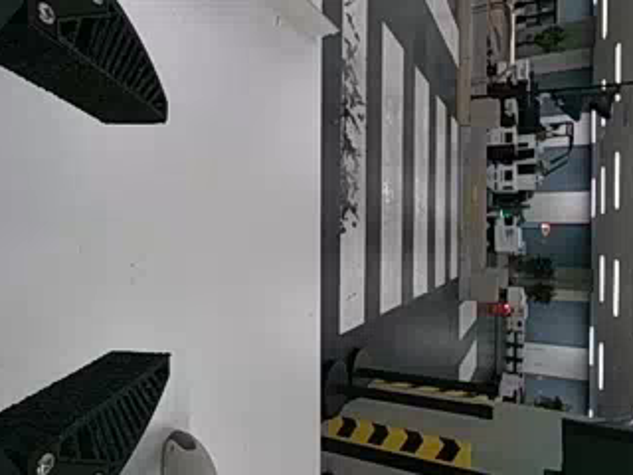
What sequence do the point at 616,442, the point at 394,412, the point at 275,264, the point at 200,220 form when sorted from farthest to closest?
1. the point at 394,412
2. the point at 616,442
3. the point at 275,264
4. the point at 200,220

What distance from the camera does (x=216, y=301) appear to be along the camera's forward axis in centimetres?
51.4

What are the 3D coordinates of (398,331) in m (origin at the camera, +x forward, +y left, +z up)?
(3.717, -0.714, -0.817)

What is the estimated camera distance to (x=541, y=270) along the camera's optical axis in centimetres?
1293.4

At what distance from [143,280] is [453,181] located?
5.988 meters

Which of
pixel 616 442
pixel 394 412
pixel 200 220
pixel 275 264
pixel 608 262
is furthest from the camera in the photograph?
pixel 608 262

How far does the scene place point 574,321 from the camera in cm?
1258.0

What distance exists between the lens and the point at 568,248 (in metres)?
12.613

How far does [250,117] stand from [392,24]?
3400 millimetres

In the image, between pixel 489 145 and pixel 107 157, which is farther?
pixel 489 145

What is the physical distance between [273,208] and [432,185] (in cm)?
438.0

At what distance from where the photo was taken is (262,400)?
0.598 metres

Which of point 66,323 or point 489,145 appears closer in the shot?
point 66,323

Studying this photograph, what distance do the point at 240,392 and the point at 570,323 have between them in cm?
1452.7

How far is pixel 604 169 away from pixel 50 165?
1276.2cm

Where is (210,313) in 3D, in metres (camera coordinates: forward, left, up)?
(0.505, 0.123, -0.089)

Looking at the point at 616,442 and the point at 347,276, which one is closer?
the point at 616,442

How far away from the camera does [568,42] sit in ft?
40.370

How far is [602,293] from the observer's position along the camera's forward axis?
1071.3 cm

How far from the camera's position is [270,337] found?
61.2cm

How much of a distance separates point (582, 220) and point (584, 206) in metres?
0.409

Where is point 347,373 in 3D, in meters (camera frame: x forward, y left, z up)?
(2.661, -0.191, -0.841)

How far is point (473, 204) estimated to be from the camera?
7.007 m
